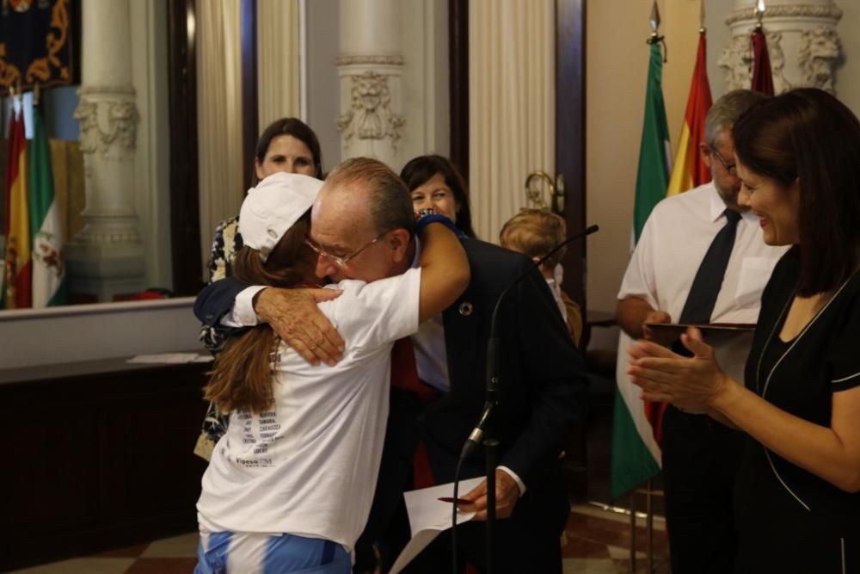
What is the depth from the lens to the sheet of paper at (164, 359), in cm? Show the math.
Opposite edges: (127, 359), (212, 357)
Actual size parallel to the image plane ≈ 39.8 cm
Apparent size = √((212 - 127)² + (359 - 357)²) = 85 px
Focal length ≈ 1130 px
Depth = focal length · actual size / apparent size = 1130 · 39.8 / 85 = 529.1 cm
